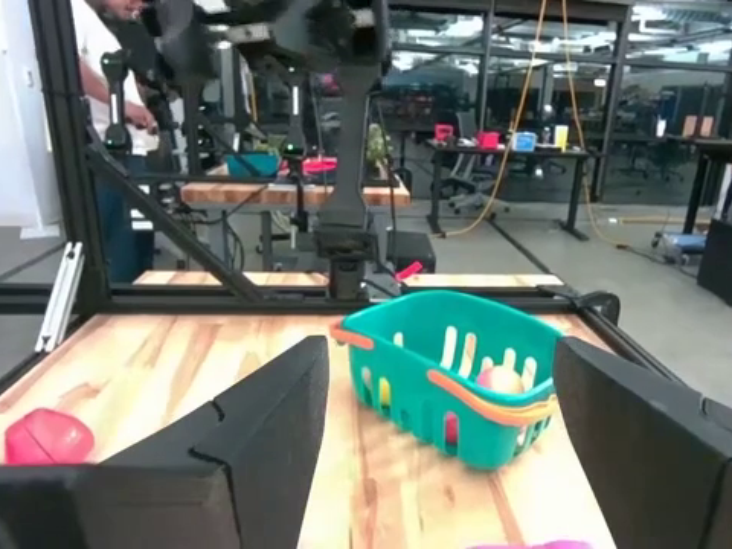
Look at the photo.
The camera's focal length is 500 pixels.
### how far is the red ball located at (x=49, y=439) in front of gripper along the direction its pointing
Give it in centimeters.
Approx. 21.8 centimeters.

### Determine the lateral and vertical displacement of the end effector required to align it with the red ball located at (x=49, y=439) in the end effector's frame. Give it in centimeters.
You'd move 29.6 centimeters to the left and 20.3 centimeters down.

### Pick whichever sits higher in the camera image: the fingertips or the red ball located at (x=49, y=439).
The fingertips are higher in the camera image.

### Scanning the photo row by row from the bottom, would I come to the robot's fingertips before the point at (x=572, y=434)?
No.

